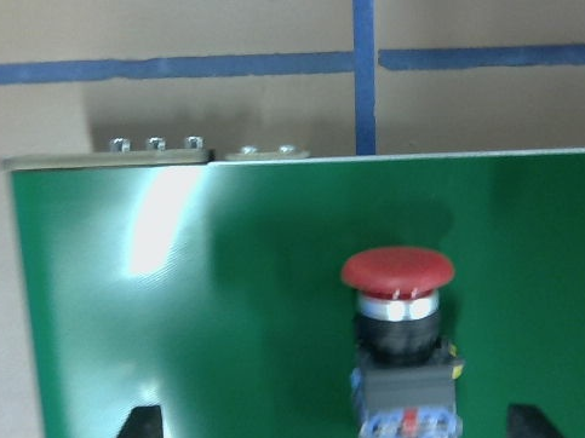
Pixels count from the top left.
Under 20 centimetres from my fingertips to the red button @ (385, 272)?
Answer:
yes
